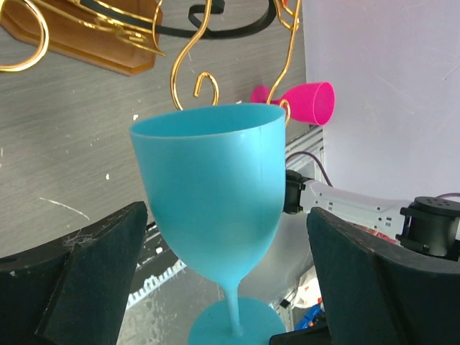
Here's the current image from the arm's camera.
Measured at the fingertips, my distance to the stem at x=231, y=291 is 6.4 centimeters.
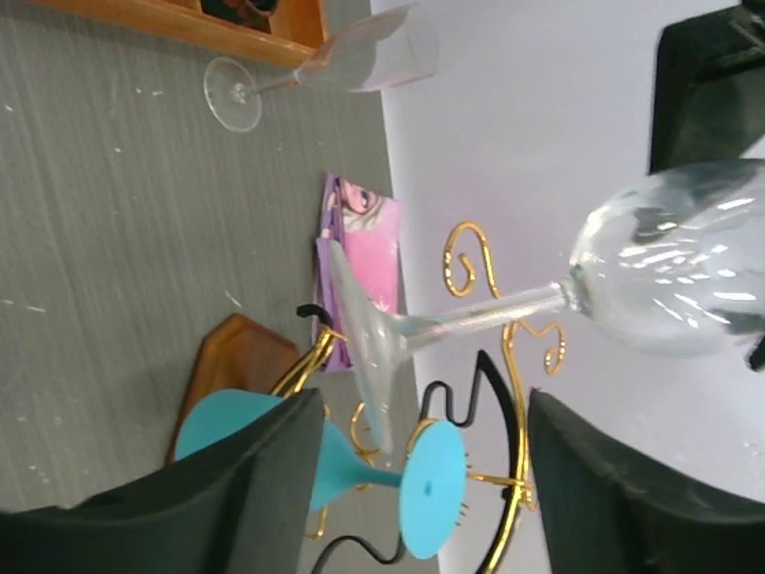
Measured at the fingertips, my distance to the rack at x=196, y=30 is 44.3 centimeters.
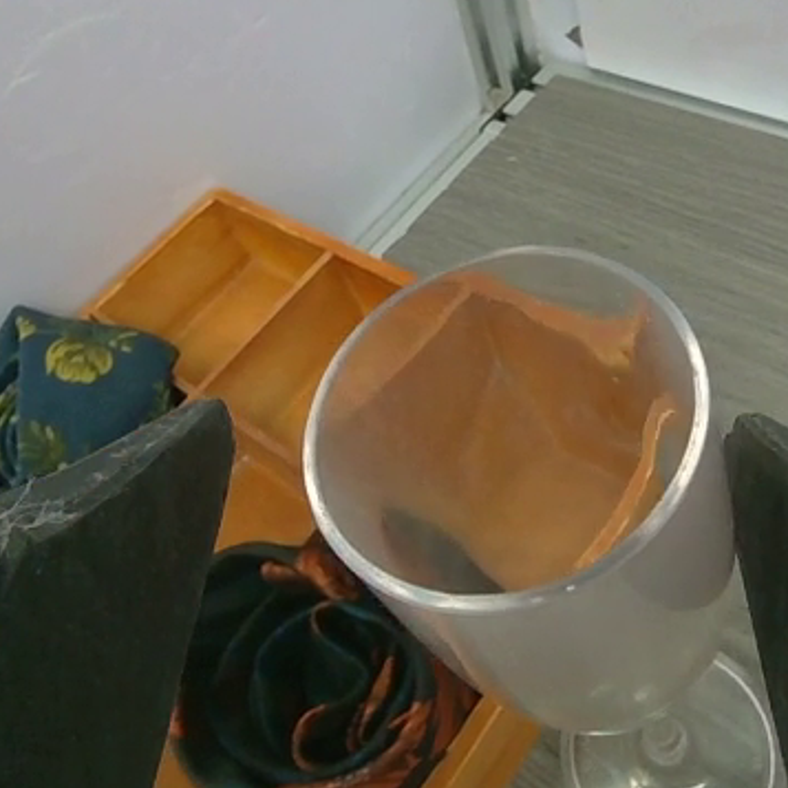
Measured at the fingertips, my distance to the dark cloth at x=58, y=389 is 22.4 centimeters.
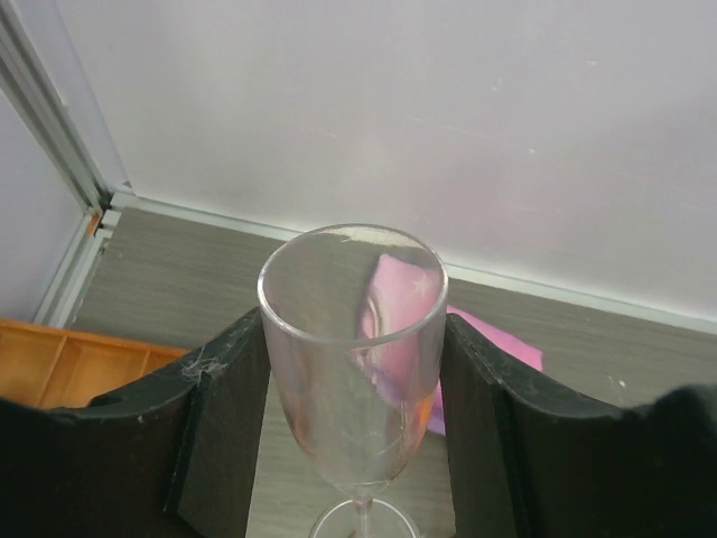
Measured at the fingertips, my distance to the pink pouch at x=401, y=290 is 2.0 centimeters.
